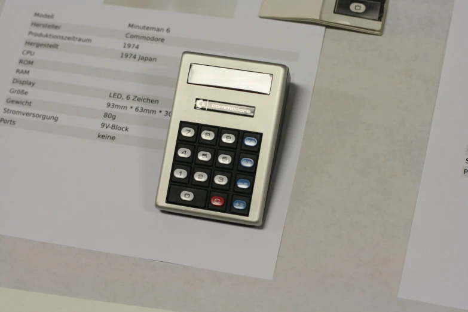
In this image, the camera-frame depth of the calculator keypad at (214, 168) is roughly 0.394 meters.
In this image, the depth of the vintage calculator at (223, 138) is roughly 0.395 meters.
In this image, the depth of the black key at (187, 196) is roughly 0.395 meters.
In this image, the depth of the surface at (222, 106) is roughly 0.399 meters.
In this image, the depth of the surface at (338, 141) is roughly 0.413 meters.
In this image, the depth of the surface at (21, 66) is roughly 0.438 meters.
